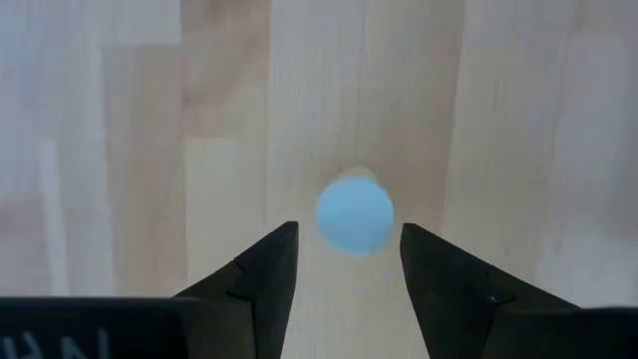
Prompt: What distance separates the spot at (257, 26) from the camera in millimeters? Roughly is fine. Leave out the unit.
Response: 162

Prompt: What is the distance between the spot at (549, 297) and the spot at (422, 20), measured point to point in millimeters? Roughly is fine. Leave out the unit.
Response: 134

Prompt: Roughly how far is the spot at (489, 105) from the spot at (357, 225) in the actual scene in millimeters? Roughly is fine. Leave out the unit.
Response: 98

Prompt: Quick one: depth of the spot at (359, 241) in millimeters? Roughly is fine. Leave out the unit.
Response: 105

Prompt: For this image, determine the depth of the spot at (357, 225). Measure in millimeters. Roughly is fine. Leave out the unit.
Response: 105

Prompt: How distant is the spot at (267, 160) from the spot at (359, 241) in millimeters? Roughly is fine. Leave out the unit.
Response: 85

